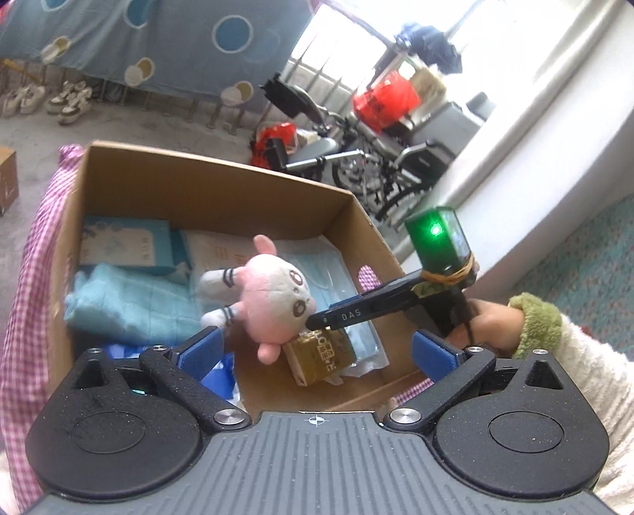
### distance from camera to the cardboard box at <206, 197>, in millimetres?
Approximately 326 mm.

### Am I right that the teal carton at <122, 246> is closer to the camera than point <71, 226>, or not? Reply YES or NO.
NO.

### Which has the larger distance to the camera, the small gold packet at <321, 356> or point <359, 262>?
That's point <359, 262>.

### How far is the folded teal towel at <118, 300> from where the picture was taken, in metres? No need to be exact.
I'd say 0.21 m.

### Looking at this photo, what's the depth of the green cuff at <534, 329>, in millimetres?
Estimated at 229 mm.

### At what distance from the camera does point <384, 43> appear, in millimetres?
That's 1383 mm.

